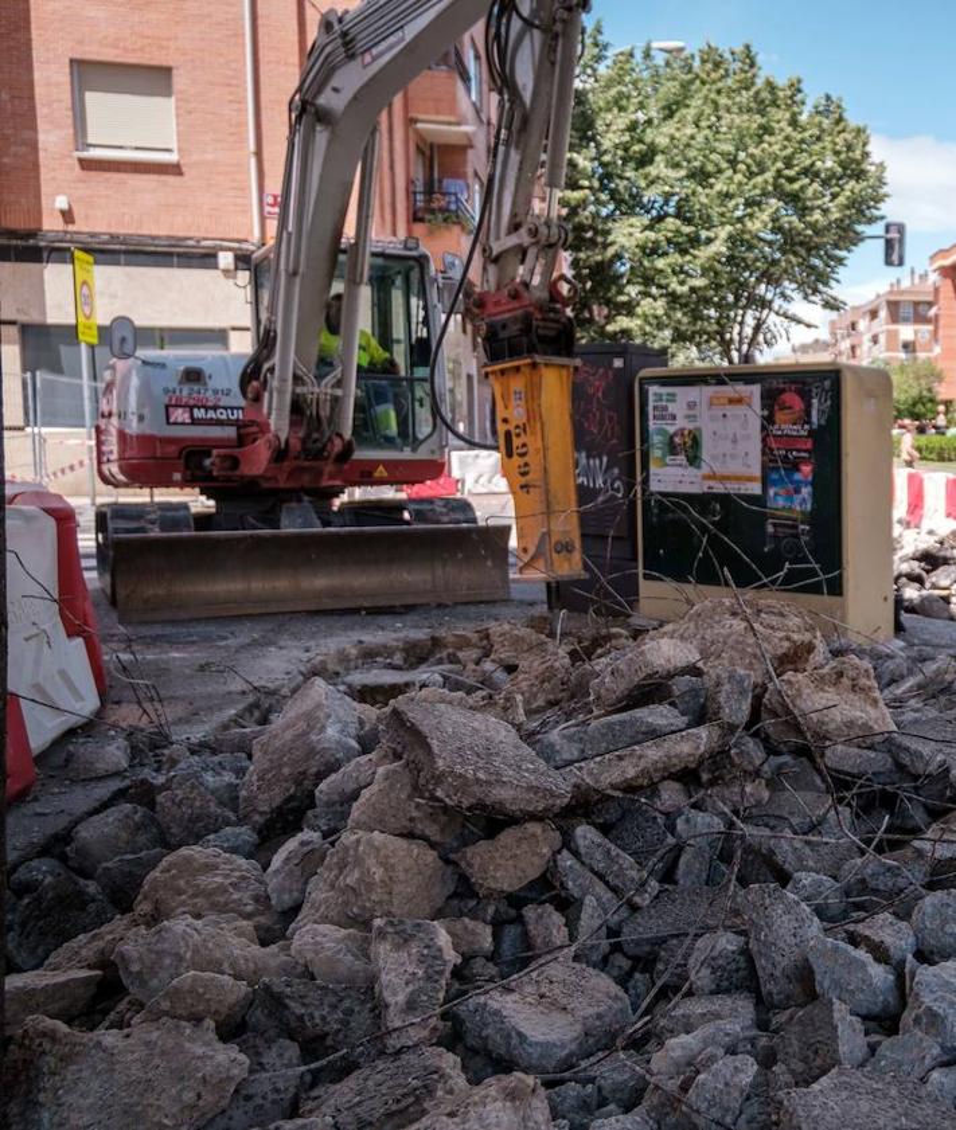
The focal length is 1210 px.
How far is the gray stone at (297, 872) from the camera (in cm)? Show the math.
Opposite edges: (313, 831), (274, 910)
Real size ≈ 24.6 cm
Size in pixels = √((313 - 274)² + (910 - 831)²) = 88 px
Depth = focal length · real size / size in pixels = 1210 · 24.6 / 88 = 338.2 cm
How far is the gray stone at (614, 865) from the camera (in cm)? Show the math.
Opposite edges: (571, 830), (651, 900)
Real size ≈ 28.6 cm
Size in pixels = √((651 - 571)² + (900 - 830)²) = 106 px
Depth = focal length · real size / size in pixels = 1210 · 28.6 / 106 = 326.5 cm
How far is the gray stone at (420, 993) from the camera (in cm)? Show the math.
Opposite edges: (409, 920), (424, 1044)
Real size ≈ 28.7 cm
Size in pixels = √((424 - 409)² + (1044 - 920)²) = 125 px
Depth = focal length · real size / size in pixels = 1210 · 28.7 / 125 = 277.8 cm
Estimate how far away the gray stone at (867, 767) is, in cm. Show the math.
Opposite edges: (823, 760), (901, 774)
Real size ≈ 24.8 cm
Size in pixels = √((901 - 823)² + (774 - 760)²) = 79 px
Depth = focal length · real size / size in pixels = 1210 · 24.8 / 79 = 379.8 cm
